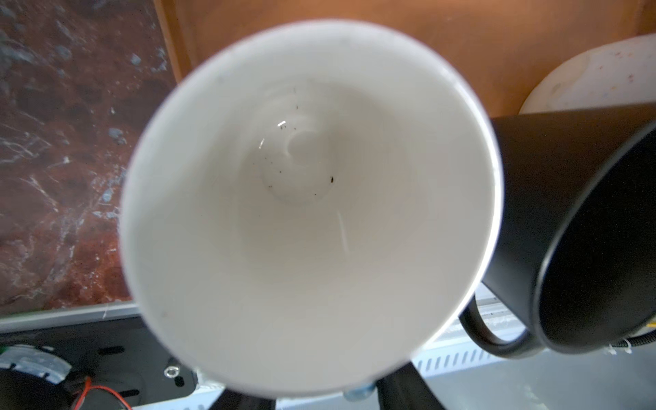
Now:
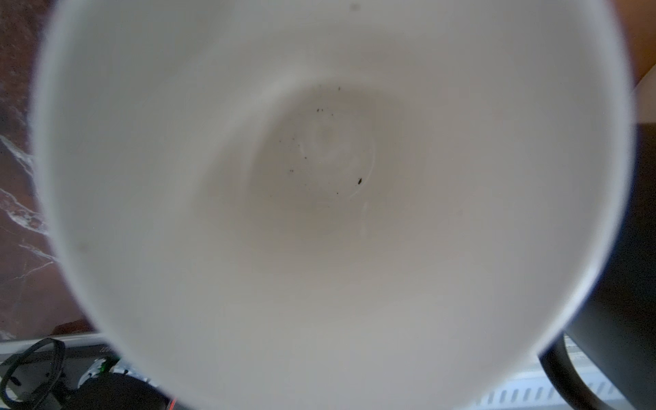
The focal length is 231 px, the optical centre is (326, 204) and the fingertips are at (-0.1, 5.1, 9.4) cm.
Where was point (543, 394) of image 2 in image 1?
[458, 359]
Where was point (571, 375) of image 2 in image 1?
[480, 324]
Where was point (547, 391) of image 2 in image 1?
[461, 356]
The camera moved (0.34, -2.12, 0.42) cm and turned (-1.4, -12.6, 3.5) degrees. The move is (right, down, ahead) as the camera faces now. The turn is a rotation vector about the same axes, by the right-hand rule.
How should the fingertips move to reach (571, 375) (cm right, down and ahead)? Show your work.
In image 1: (480, 324)
Lens distortion: small
With the camera's turn undone = (480, 324) rotated by (1.4, 12.6, -3.5) degrees = (574, 328)
Parallax in y = 328 - 375 = -47 px
Pixels from centre = 328 - 204 = 124 px
Depth = (focal length × move down - pixels from centre × move ahead) / parallax = (231 × (-2.12) - 124 × 0.42) / (-47) = (-489.72 - 52.08) / (-47) = -541.8 / (-47) = 11.5 cm
Right of the camera ≈ 12.2 cm
Down from the camera ≈ 8.0 cm
From the fingertips = (right, down, depth) - fingertips = (12.2, 8.0, 11.5) - (-0.1, 5.1, 9.4) = (12.3, 2.9, 2.1) cm
Is that point where the fingertips would close? no
